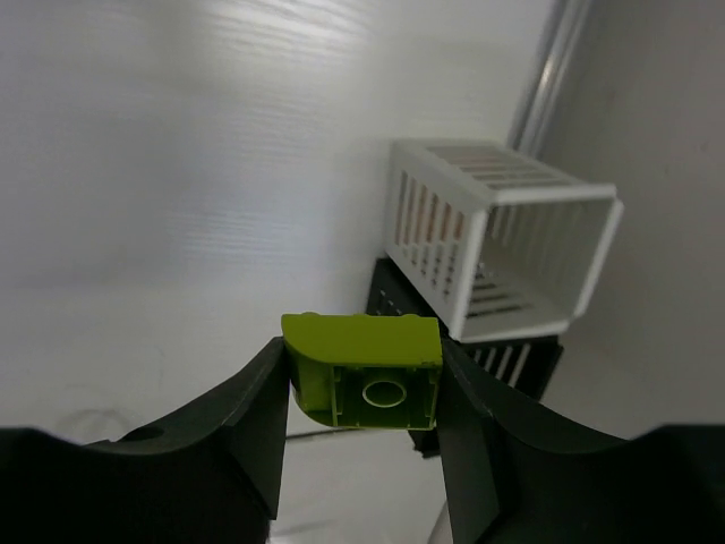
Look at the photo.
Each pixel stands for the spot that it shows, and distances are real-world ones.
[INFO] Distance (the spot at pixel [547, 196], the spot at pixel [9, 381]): 12.5 in
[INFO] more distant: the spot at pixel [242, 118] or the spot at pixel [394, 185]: the spot at pixel [394, 185]
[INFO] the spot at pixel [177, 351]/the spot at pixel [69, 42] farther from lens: the spot at pixel [177, 351]
